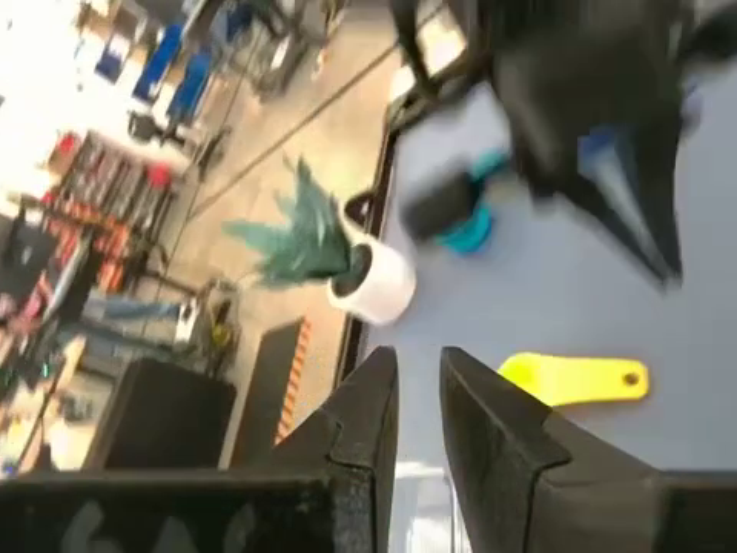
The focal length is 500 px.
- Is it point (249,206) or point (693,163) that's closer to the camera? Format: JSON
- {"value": "point (693,163)"}
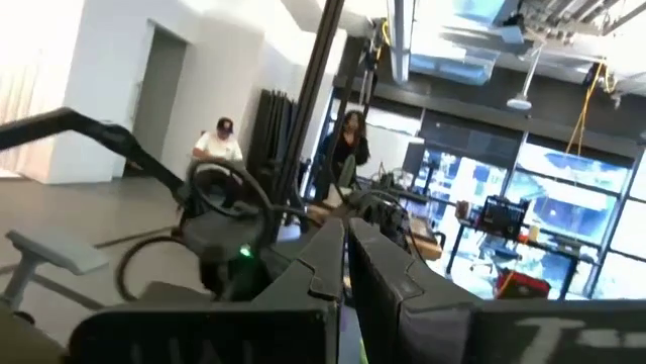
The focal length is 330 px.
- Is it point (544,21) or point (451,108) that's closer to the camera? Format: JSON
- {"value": "point (544,21)"}
